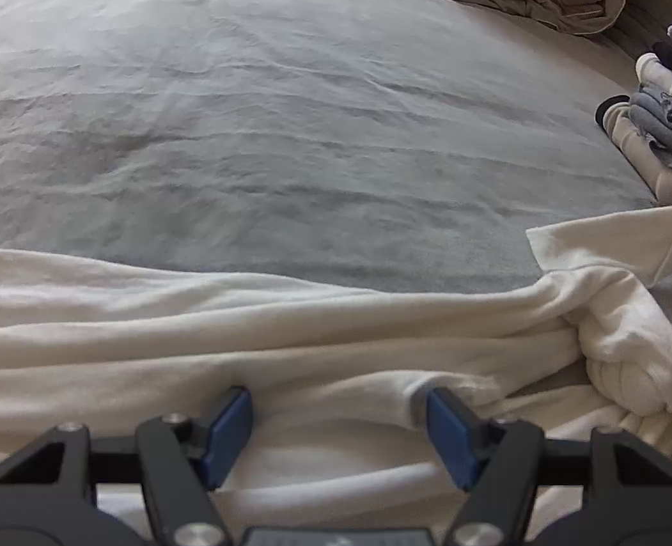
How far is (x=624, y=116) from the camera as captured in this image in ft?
1.408

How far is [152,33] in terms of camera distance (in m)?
0.416

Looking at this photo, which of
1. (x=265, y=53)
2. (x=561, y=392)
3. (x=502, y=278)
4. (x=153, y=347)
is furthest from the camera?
(x=265, y=53)

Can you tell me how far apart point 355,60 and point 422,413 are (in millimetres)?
381

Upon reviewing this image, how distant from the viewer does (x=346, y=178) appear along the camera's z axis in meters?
0.283

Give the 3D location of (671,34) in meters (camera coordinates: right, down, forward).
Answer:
(0.349, -0.252, 0.361)

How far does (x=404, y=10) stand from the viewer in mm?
657

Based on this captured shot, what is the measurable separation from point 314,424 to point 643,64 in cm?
49.3

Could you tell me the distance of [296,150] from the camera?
0.965ft

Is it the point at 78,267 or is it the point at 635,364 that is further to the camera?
the point at 78,267

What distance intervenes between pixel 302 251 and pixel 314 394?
0.285ft

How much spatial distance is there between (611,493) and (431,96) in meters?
0.398

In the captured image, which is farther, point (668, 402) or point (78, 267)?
point (78, 267)

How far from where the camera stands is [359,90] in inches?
15.16

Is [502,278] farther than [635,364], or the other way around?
[502,278]

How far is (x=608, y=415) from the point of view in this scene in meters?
0.174

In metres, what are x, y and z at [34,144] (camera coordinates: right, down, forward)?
(-0.192, -0.083, 0.253)

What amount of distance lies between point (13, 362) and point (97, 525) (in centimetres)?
11.9

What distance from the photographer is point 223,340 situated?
0.164 metres

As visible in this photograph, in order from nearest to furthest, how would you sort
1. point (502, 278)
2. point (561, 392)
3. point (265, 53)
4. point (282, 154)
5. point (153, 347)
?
point (153, 347), point (561, 392), point (502, 278), point (282, 154), point (265, 53)

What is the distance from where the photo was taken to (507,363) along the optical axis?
0.188 metres

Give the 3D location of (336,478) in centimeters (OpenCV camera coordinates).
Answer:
(0.0, 6.9, 15.1)

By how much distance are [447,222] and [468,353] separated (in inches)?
4.35
